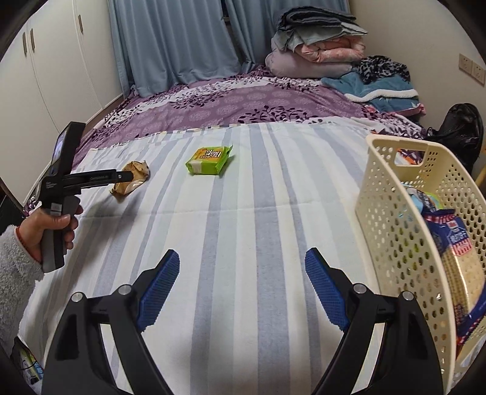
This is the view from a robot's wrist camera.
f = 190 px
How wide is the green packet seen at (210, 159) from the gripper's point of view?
I'd say 72 millimetres.
